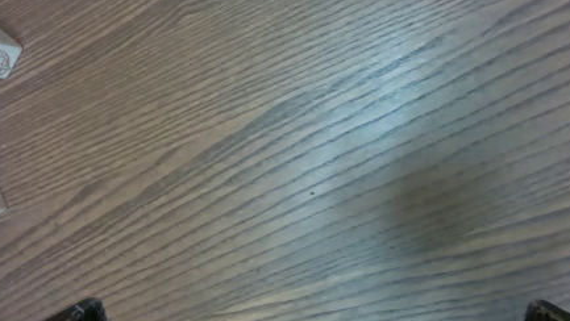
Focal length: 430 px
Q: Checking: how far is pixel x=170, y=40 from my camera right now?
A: 30.5 centimetres.
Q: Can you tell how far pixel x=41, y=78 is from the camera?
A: 33.6 centimetres.
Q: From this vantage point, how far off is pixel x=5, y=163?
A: 34.9 centimetres.
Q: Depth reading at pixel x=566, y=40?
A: 23.6 centimetres.
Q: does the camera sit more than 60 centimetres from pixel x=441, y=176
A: No.
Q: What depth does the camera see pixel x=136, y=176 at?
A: 31.7 centimetres.
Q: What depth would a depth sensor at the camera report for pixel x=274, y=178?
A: 28.8 centimetres.
